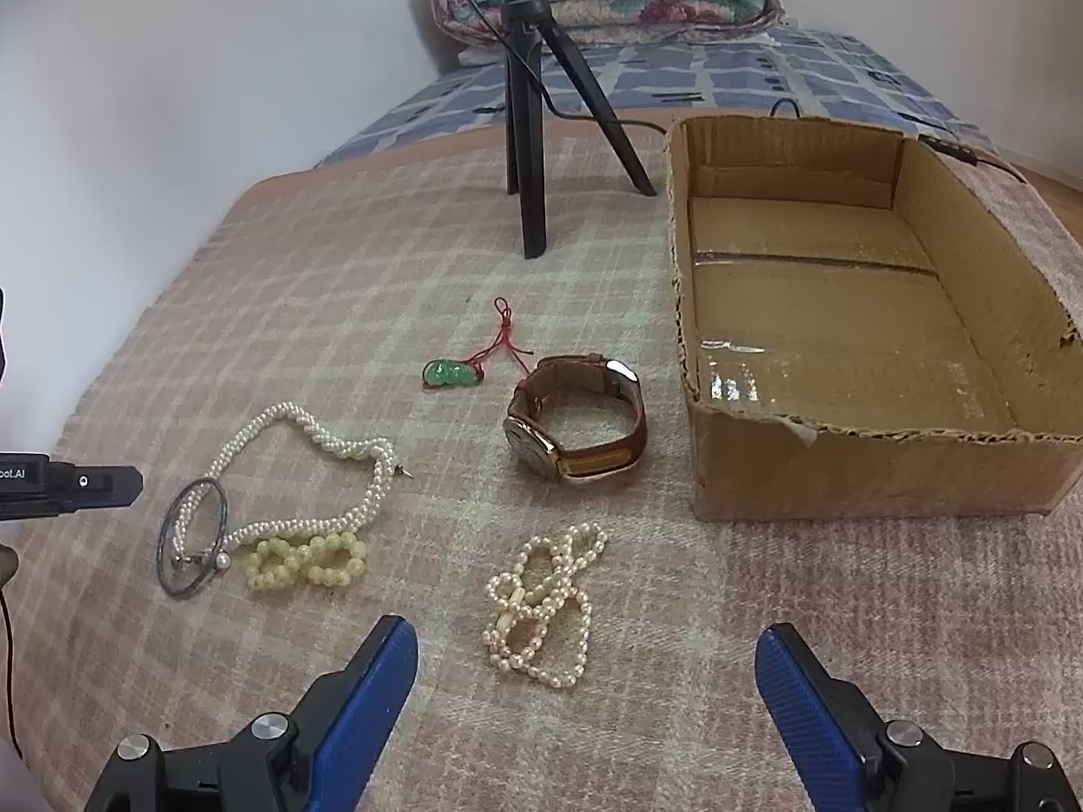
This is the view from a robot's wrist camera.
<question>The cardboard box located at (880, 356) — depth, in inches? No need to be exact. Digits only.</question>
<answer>8</answer>
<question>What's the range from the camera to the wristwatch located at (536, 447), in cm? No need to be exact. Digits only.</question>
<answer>20</answer>
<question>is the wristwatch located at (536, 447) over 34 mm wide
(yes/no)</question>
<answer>Yes</answer>
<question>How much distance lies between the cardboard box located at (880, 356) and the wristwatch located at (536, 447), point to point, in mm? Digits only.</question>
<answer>166</answer>
